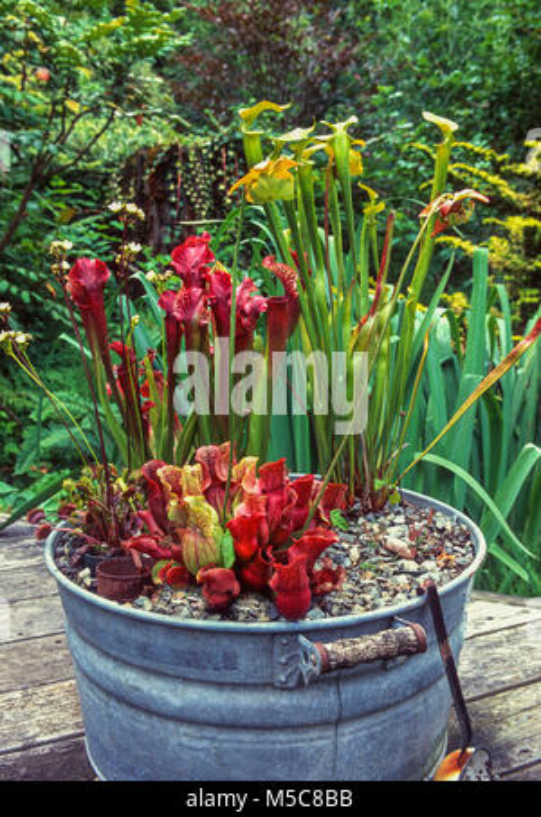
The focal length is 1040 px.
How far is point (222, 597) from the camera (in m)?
1.33
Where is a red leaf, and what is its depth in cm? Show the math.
Pixel: (291, 588)
Edge pixels: (291, 561), (293, 619)
Span in the image = √((293 - 291)² + (619 - 561)²) = 58 px
Physical span ≈ 7.1 cm
Distance = focal length × physical span / span in the image = 1040 × 7.1 / 58 = 127.3 cm
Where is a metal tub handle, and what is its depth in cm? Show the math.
Pixel: (341, 653)
Edge pixels: (275, 666), (424, 637)
Span in the image = √((424 - 275)² + (666 - 637)²) = 152 px
Physical span ≈ 18.3 cm
Distance = focal length × physical span / span in the image = 1040 × 18.3 / 152 = 125.2 cm
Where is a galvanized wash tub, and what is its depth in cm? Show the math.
Pixel: (258, 693)
Edge pixels: (78, 689), (449, 697)
Span in the image = √((449 - 78)² + (697 - 689)²) = 371 px
Physical span ≈ 46.9 cm
Distance = focal length × physical span / span in the image = 1040 × 46.9 / 371 = 131.5 cm
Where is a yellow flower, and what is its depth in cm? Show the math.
Pixel: (269, 181)
Edge pixels: (229, 193), (296, 165)
Span in the image = √((296 - 229)² + (193 - 165)²) = 73 px
Physical span ≈ 9.0 cm
Distance = focal length × physical span / span in the image = 1040 × 9.0 / 73 = 128.2 cm
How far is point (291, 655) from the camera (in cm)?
126.5
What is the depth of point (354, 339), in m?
1.70
